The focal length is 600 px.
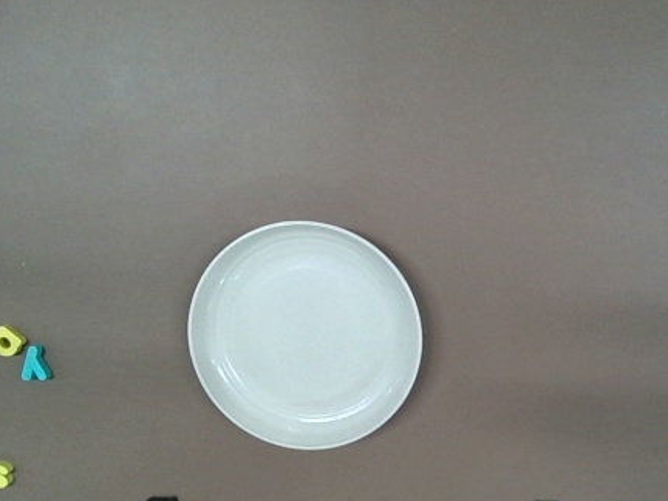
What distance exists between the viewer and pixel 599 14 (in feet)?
1.50

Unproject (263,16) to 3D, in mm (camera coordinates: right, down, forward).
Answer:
(-55, -187, 502)

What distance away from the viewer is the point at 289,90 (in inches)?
19.92

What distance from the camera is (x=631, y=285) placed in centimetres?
47.6

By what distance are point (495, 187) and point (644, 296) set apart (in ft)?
0.51

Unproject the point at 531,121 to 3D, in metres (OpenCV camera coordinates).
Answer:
(0.159, -0.104, 0.476)

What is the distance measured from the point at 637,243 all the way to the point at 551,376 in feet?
0.44

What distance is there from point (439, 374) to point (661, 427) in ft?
0.66

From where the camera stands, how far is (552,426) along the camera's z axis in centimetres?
50.2

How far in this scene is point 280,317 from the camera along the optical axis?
0.53 metres

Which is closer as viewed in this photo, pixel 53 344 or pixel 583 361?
pixel 583 361

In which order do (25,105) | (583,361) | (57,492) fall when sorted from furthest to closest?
(57,492)
(25,105)
(583,361)

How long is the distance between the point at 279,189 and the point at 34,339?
0.885 ft

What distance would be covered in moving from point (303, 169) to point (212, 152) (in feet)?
0.26

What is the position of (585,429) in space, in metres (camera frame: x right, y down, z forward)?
(0.222, 0.158, 0.498)

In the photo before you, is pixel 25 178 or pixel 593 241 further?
pixel 25 178

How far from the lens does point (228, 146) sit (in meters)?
0.52

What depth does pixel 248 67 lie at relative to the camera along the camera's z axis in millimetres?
509

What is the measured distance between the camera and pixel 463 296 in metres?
0.50

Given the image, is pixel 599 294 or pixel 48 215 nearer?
pixel 599 294

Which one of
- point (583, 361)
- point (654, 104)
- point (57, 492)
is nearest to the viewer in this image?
point (654, 104)

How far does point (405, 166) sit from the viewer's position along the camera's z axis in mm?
497

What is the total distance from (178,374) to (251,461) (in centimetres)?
10.4
